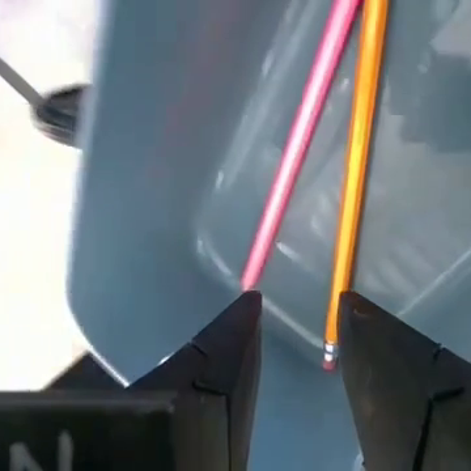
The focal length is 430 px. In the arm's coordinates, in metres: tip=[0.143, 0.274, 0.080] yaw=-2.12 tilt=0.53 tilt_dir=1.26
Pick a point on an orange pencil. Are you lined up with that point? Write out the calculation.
Orange pencil: pixel (359, 157)
Where the gripper would land: (389, 207)
Offset right in the picture ≈ -0.013 m
Offset up in the picture ≈ 0.021 m
Picture right, in the arm's axes = (cos(yaw), sin(yaw)) = (cos(-2.12), sin(-2.12)) = (-0.522, -0.853)
Picture up, in the arm's axes = (-sin(yaw), cos(yaw)) = (0.853, -0.522)
Move = offset right × picture right + offset up × picture up = -0.013 × (-0.522, -0.853) + 0.021 × (0.853, -0.522) = (0.025, 0.000) m
New position = tip + move = (0.143, 0.274) + (0.025, 0.000) = (0.168, 0.274) m
Length of the move = √(0.025² + 0.000²) = 0.025 m
Lined up (within 0.02 m)? 0.025 ≥ 0.02, so no
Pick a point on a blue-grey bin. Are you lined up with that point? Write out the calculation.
Blue-grey bin: pixel (470, 157)
Where the gripper would land: (389, 207)
Offset right in the picture ≈ 0.026 m
Offset up in the picture ≈ 0.024 m
Picture right, in the arm's axes = (cos(yaw), sin(yaw)) = (cos(-2.12), sin(-2.12)) = (-0.522, -0.853)
Picture up, in the arm's axes = (-sin(yaw), cos(yaw)) = (0.853, -0.522)
Move = offset right × picture right + offset up × picture up = 0.026 × (-0.522, -0.853) + 0.024 × (0.853, -0.522) = (0.007, -0.035) m
New position = tip + move = (0.143, 0.274) + (0.007, -0.035) = (0.150, 0.239) m
Length of the move = √(0.007² + (-0.035)²) = 0.036 m
Lined up (within 0.02 m)? 0.036 ≥ 0.02, so no
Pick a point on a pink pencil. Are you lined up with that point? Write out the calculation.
Pink pencil: pixel (300, 131)
Where the gripper would land: (389, 207)
Offset right in the picture ≈ -0.038 m
Offset up in the picture ≈ 0.028 m
Picture right, in the arm's axes = (cos(yaw), sin(yaw)) = (cos(-2.12), sin(-2.12)) = (-0.522, -0.853)
Picture up, in the arm's axes = (-sin(yaw), cos(yaw)) = (0.853, -0.522)
Move = offset right × picture right + offset up × picture up = -0.038 × (-0.522, -0.853) + 0.028 × (0.853, -0.522) = (0.044, 0.018) m
New position = tip + move = (0.143, 0.274) + (0.044, 0.018) = (0.187, 0.292) m
Length of the move = √(0.044² + 0.018²) = 0.048 m
Lined up (within 0.02 m)? 0.048 ≥ 0.02, so no
